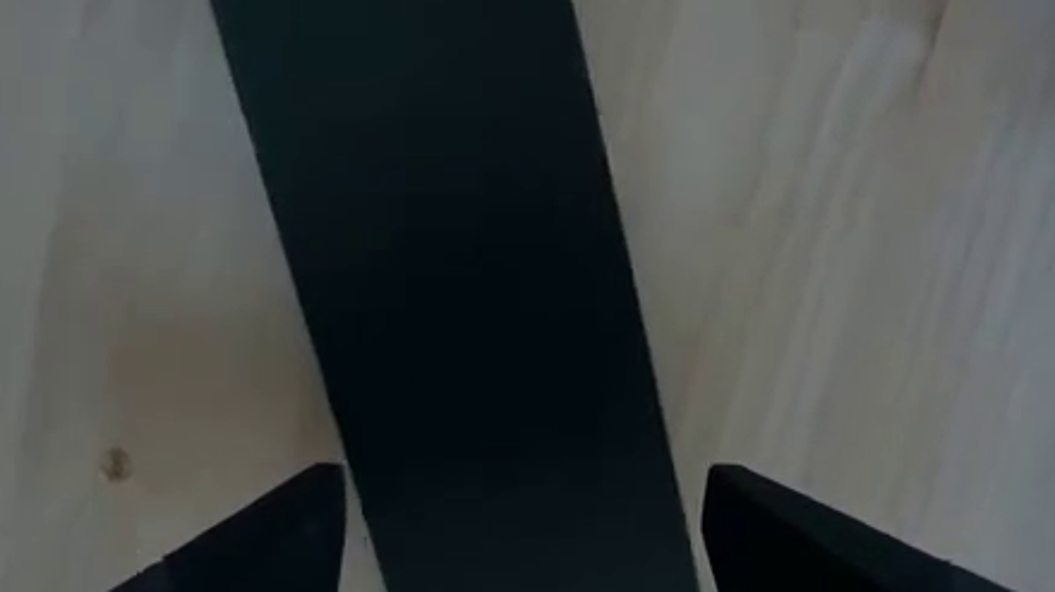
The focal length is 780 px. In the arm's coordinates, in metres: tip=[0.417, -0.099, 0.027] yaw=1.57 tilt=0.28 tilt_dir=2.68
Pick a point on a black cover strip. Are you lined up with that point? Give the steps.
Black cover strip: pixel (399, 22)
Where the gripper would land: (493, 454)
Gap right in the image ≈ -0.016 m
Gap up in the image ≈ 0.067 m
Image right, in the arm's axes = (cos(yaw), sin(yaw)) = (cos(1.57), sin(1.57)) = (0.001, 1.000)
Image up, in the arm's axes = (-sin(yaw), cos(yaw)) = (-1.000, 0.001)
Move = gap right * image right + gap up * image up = -0.016 * (0.001, 1.000) + 0.067 * (-1.000, 0.001) = (-0.067, -0.016) m
Goal = tip + move = (0.417, -0.099) + (-0.067, -0.016) = (0.350, -0.115) m
Length of the move = sqrt((-0.067)^2 + (-0.016)^2) = 0.069 m
Lined up (within 0.02 m)? 0.069 >= 0.02, so no
